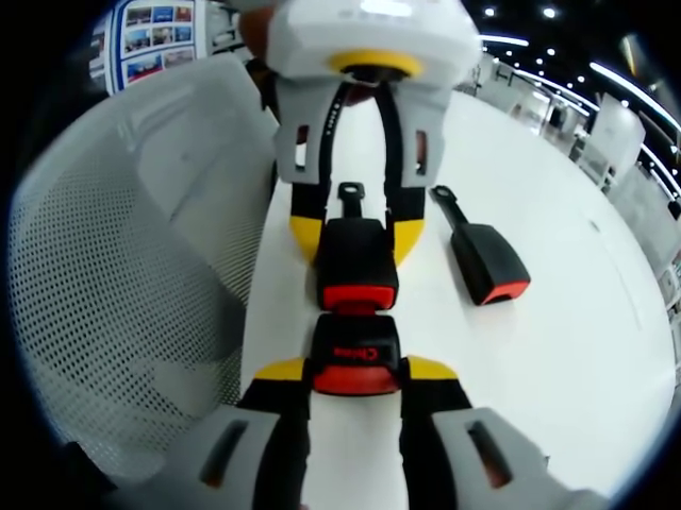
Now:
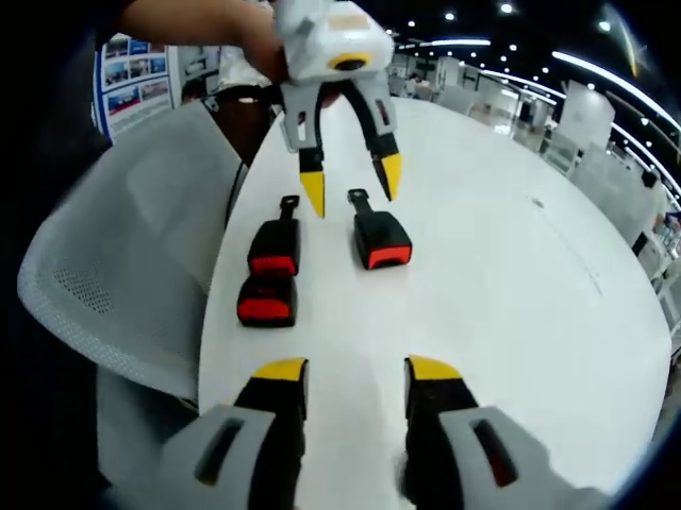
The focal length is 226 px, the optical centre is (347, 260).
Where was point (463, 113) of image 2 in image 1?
[505, 111]
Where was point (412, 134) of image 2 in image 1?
[468, 127]
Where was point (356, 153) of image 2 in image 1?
hidden
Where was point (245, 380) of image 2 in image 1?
[315, 468]
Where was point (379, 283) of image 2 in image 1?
[487, 324]
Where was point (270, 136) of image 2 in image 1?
hidden
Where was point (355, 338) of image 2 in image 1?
hidden
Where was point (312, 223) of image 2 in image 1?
hidden
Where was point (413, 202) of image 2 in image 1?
[499, 212]
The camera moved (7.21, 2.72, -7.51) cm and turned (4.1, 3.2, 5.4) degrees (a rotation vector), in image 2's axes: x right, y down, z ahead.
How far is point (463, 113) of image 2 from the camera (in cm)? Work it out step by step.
Same point in image 1: (505, 111)
Lens distortion: too large to triangulate
Estimated depth ≈ 113.2 cm
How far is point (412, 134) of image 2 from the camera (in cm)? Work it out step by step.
Same point in image 1: (468, 127)
Lens distortion: too large to triangulate
Estimated depth ≈ 59.9 cm
